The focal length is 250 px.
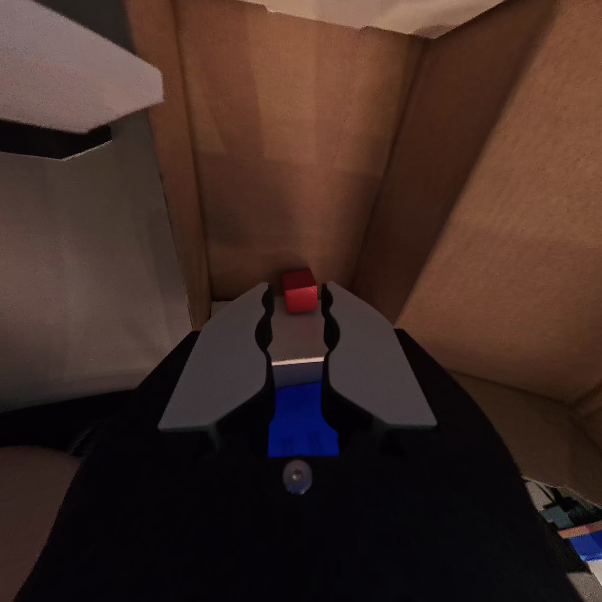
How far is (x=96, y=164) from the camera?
4.44 inches

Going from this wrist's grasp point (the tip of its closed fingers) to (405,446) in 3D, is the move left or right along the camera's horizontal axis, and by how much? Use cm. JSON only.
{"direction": "right", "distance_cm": 2.6}

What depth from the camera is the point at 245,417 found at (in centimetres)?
6.8

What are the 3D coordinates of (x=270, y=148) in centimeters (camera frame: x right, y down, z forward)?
(-1.5, -7.3, 12.1)

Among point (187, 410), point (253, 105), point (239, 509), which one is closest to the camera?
point (239, 509)

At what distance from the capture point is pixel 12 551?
18.0 cm

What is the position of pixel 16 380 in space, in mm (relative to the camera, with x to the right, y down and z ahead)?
(-208, 58, 184)

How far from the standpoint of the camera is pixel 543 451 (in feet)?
0.397

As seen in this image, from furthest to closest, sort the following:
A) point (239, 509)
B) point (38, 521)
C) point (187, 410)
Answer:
point (38, 521) > point (187, 410) > point (239, 509)

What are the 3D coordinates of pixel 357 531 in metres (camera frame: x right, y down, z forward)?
(0.010, 0.039, 0.043)

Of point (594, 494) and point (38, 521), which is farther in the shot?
point (38, 521)

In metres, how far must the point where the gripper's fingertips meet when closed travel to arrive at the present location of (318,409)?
0.145

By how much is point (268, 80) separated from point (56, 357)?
0.718ft

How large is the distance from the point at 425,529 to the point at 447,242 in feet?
0.326

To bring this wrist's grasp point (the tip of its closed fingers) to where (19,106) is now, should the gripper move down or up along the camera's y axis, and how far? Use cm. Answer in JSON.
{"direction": "up", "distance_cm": 3.0}

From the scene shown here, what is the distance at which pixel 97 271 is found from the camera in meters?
0.144

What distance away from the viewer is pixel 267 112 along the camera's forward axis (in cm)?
11.2

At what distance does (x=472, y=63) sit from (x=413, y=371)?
10.7 cm

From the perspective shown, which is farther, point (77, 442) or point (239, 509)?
point (77, 442)

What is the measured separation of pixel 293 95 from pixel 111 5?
6.7cm

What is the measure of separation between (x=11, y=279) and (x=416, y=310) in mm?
218

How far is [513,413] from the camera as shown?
13.2cm

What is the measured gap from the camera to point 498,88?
0.080m

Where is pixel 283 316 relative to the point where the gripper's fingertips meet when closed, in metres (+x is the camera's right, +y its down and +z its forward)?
(-0.010, 0.017, 0.023)

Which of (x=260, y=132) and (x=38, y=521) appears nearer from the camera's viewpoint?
(x=260, y=132)

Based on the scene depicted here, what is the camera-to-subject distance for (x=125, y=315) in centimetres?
16.7
